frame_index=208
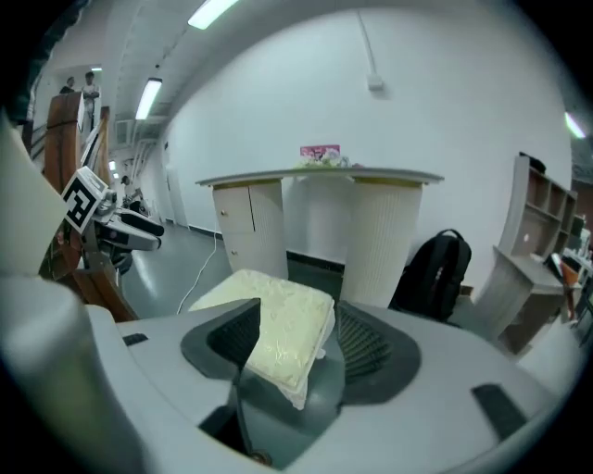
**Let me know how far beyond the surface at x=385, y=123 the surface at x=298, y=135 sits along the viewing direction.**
0.266 metres

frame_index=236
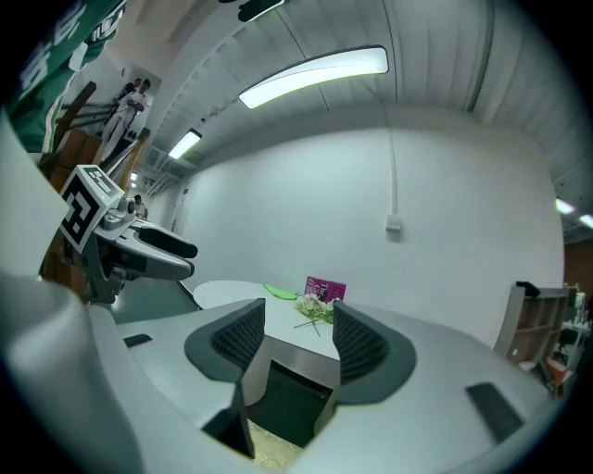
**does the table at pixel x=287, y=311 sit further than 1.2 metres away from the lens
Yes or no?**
No

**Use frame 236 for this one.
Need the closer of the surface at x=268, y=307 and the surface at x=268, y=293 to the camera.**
The surface at x=268, y=307

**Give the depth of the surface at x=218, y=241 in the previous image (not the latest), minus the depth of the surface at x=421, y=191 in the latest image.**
1.032 metres

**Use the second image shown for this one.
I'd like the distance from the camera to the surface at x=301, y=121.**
1.233 metres

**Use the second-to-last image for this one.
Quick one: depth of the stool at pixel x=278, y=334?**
0.291 metres

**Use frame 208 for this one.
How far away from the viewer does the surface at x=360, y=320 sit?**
0.066 metres

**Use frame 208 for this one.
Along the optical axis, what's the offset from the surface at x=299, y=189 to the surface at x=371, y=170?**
-0.617 metres

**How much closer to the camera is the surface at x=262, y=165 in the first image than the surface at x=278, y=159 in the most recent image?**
0.200 metres

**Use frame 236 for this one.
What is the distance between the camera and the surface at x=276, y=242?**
1.099 metres

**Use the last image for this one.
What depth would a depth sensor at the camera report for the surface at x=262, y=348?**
0.576 metres

